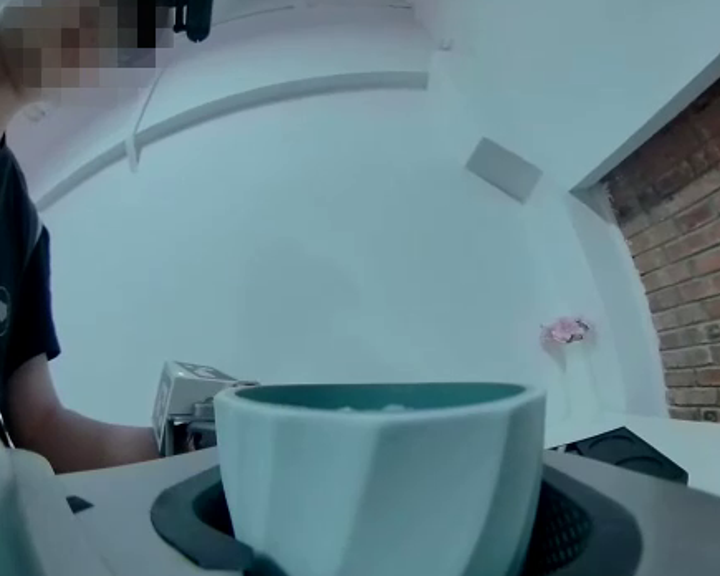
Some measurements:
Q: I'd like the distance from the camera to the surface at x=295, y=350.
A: Approx. 592 mm
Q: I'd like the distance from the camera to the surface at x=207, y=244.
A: Approx. 672 mm
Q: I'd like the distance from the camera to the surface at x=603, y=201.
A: Approx. 541 mm
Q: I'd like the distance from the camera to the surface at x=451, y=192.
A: Approx. 728 mm
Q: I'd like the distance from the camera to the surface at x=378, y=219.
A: Approx. 698 mm
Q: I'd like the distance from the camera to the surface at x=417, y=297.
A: Approx. 633 mm
